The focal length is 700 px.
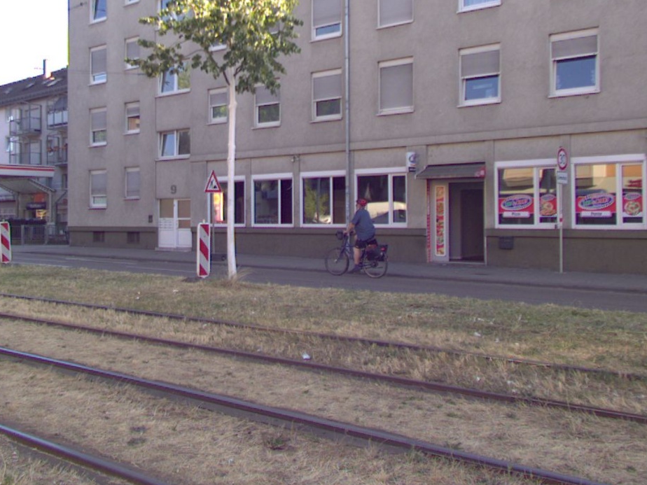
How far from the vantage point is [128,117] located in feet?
94.1

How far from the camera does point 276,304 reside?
10.6 m

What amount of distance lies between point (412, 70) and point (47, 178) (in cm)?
3737

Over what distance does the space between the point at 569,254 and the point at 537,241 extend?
33.7 inches

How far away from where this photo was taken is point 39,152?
56.7m

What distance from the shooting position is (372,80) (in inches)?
886

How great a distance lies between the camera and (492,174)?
68.1 feet

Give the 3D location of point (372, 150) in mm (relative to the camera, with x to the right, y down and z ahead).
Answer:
(1491, -2870, 22669)

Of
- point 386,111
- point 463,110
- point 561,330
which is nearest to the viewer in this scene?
point 561,330

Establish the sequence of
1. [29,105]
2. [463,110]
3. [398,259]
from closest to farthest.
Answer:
[398,259] → [463,110] → [29,105]

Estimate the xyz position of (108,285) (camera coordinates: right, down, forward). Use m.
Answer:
(-4.33, 0.84, 13.66)

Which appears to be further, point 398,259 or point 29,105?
point 29,105

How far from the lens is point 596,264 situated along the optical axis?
19406 millimetres

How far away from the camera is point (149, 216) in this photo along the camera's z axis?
28.0 metres

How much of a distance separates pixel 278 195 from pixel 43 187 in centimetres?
3858

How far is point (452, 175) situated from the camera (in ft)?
67.2

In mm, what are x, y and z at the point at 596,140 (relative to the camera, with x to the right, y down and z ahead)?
(6978, -2617, 19305)

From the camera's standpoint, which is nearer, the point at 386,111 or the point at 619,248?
the point at 619,248

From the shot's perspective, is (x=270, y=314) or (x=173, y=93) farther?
(x=173, y=93)

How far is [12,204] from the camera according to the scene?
196 feet

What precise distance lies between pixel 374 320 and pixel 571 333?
7.47 ft

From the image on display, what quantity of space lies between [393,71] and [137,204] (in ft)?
40.0

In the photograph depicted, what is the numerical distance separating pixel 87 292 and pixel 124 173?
17298 millimetres
